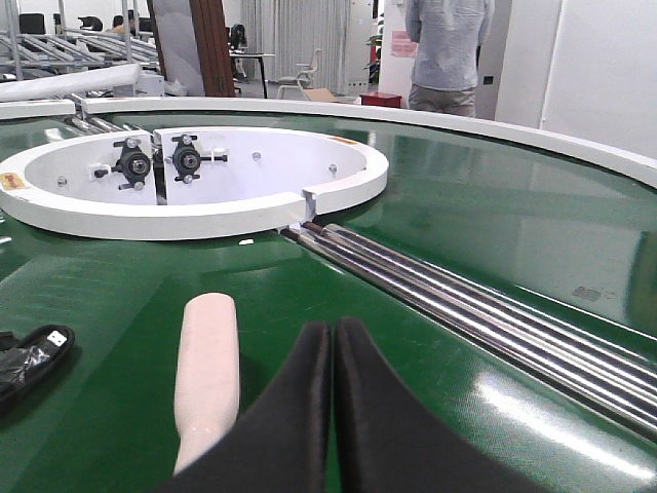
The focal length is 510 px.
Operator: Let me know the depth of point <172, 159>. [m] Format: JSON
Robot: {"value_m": 1.107}
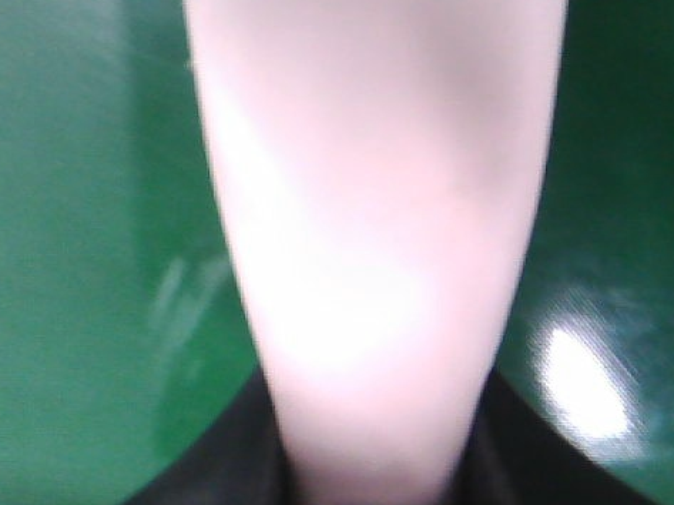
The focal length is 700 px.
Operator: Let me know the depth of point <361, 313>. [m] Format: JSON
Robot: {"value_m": 0.086}
